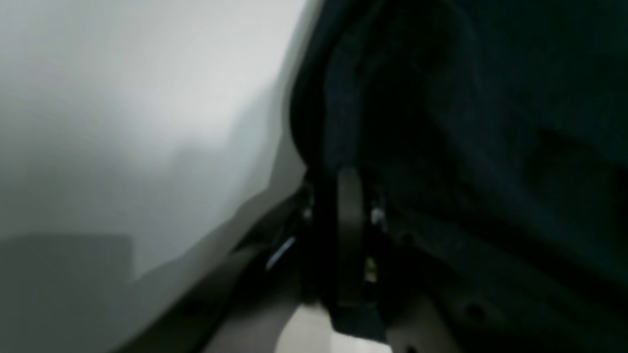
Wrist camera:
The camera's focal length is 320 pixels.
From the camera, how far is the point at (258, 114), in mm? Roughly is fine. Number only.
Answer:
114
From the camera, how far is the point at (353, 26), in mm? Roughly is fine. Number only.
Answer:
110
From the camera, how far is the point at (7, 338), in mm? Roughly is fine. Number only.
Answer:
102
